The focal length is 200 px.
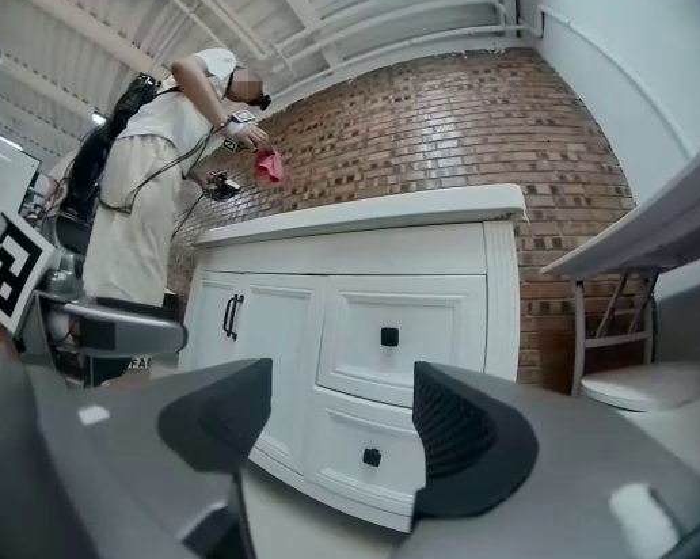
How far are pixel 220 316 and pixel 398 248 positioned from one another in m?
0.563

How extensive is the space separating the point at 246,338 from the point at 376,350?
1.170 feet

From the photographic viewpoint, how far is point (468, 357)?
28.2 centimetres

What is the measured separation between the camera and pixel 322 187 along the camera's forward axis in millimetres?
1116

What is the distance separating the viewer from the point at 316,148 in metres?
1.217

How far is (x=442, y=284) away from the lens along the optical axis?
0.318 m

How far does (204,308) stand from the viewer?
63.1 cm

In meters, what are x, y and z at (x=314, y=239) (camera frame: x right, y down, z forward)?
(-0.082, -0.092, 0.457)

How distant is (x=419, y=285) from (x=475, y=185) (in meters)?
0.691

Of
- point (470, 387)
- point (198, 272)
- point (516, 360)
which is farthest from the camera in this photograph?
point (198, 272)

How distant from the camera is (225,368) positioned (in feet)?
0.232

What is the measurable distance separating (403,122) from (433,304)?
3.637ft

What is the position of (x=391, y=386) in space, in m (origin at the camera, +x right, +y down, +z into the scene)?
(0.069, 0.176, 0.319)

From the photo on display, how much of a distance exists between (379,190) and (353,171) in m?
0.223

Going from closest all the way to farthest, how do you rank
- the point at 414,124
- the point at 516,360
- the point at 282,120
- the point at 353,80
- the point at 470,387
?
the point at 470,387
the point at 516,360
the point at 414,124
the point at 353,80
the point at 282,120

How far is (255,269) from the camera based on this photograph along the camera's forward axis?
0.535m

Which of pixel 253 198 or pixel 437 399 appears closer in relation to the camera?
pixel 437 399

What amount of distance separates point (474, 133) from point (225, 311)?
48.98 inches

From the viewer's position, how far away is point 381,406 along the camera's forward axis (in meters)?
0.319

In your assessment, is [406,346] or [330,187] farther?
[330,187]

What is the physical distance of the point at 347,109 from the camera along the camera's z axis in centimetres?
116.5

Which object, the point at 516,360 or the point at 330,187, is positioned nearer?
the point at 516,360

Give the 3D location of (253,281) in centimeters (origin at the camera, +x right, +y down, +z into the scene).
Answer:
(-26.6, 0.8, 52.9)
